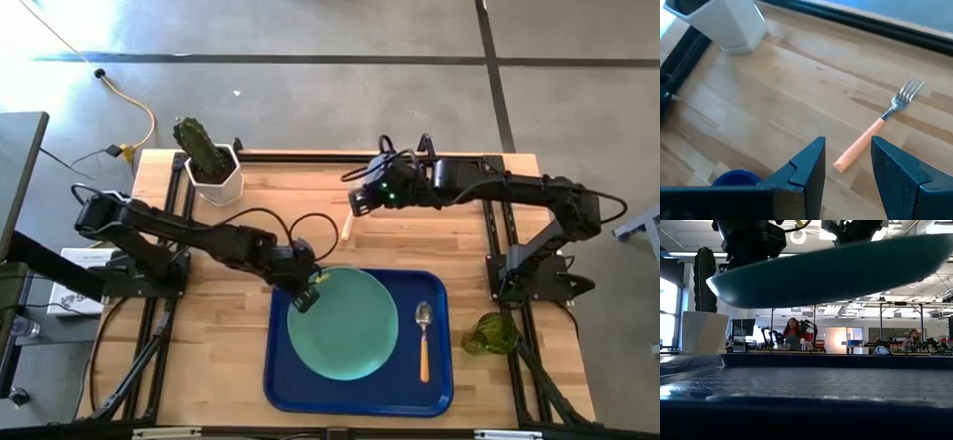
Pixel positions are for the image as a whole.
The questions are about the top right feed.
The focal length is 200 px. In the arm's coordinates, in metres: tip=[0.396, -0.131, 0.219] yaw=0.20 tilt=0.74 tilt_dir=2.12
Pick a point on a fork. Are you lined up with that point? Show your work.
Fork: at (879, 124)
Where the gripper would land, going straight down: (880, 167)
Offset right in the picture ≈ 0.004 m
Offset up in the picture ≈ 0.068 m
Picture right, in the arm's axes = (cos(yaw), sin(yaw)) = (cos(0.20), sin(0.20)) = (0.980, 0.199)
Picture up, in the arm's axes = (-sin(yaw), cos(yaw)) = (-0.199, 0.980)
Move = offset right * picture right + offset up * picture up = 0.004 * (0.980, 0.199) + 0.068 * (-0.199, 0.980) = (-0.010, 0.067) m
Target = tip + move = (0.396, -0.131) + (-0.010, 0.067) = (0.386, -0.064) m
Length of the move = sqrt((-0.010)^2 + 0.067^2) = 0.068 m
Lined up (within 0.02 m)? 0.068 >= 0.02, so no
